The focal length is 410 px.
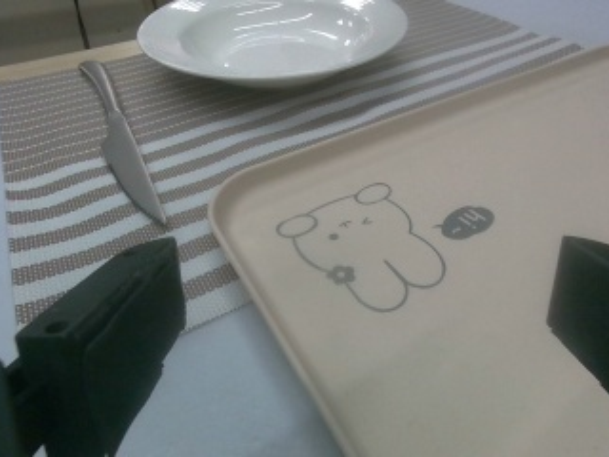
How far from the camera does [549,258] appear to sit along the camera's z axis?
0.188m

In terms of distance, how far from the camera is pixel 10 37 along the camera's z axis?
1104mm

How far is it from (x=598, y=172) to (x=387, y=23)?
19.3 centimetres

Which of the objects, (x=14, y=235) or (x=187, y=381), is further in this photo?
(x=14, y=235)

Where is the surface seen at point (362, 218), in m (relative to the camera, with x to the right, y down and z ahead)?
(0.030, -0.005, 0.211)

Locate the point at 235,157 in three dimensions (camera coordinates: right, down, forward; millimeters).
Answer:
(-42, -44, 255)

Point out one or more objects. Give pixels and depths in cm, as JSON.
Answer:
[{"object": "knife", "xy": [126, 158], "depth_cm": 25.5}, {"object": "plate", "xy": [273, 35], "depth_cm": 37.6}]

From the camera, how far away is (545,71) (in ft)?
0.997

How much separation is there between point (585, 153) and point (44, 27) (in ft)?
4.349

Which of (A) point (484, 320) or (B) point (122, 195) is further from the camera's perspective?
(B) point (122, 195)

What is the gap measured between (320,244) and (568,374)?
0.114 m

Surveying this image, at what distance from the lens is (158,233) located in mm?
212

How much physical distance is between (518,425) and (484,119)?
20.1cm

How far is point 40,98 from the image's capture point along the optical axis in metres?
0.322

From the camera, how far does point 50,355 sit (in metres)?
0.059

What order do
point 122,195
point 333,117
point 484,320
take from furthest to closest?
1. point 333,117
2. point 122,195
3. point 484,320

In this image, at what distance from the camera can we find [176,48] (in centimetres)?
31.5

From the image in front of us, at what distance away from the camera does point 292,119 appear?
0.283 m
